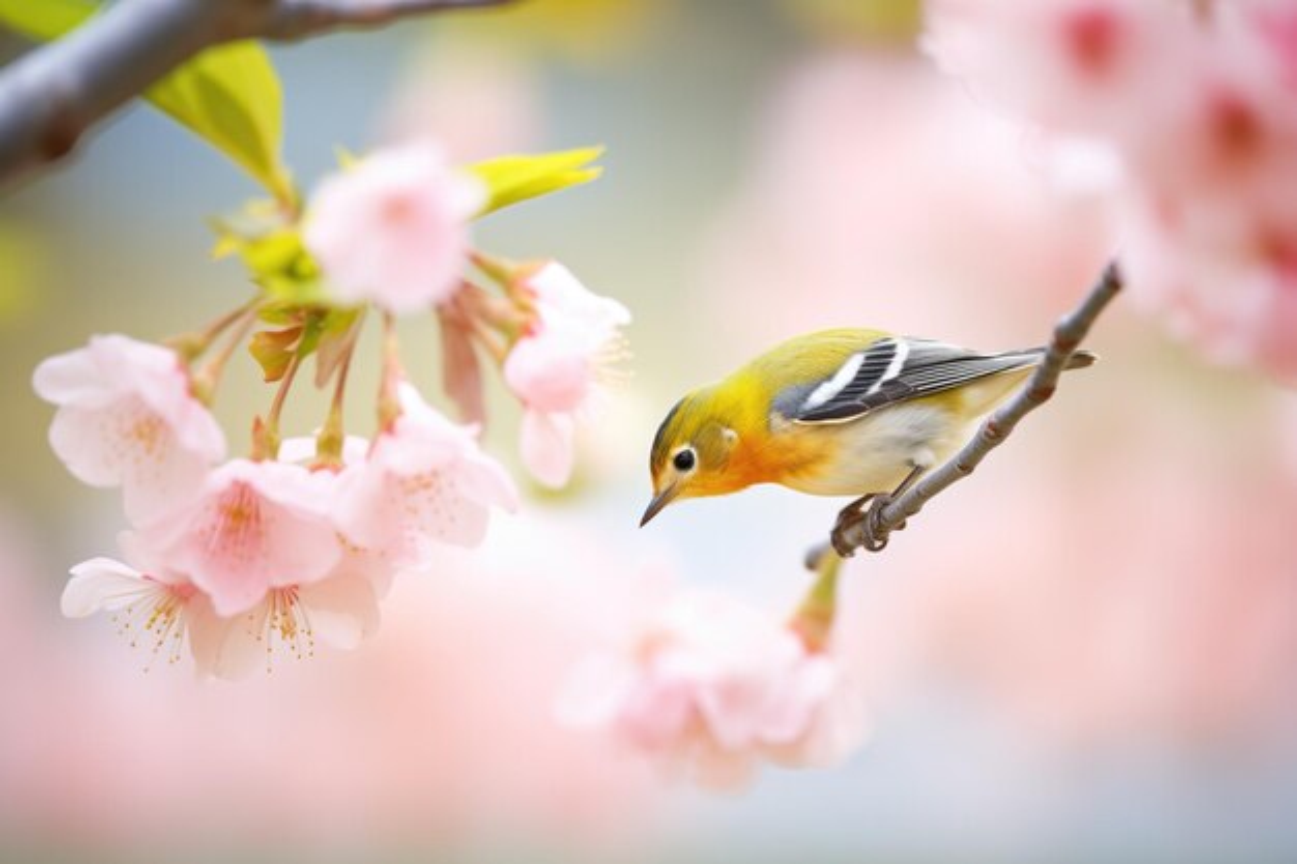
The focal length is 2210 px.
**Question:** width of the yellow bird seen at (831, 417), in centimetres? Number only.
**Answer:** 5.0

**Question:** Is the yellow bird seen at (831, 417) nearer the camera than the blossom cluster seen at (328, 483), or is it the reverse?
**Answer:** blossom cluster

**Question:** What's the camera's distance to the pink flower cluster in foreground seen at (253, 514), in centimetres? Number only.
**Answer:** 50.0

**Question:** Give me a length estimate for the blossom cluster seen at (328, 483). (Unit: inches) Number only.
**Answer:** 5.3

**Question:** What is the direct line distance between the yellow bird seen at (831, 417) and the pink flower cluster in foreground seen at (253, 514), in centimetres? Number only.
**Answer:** 19.3

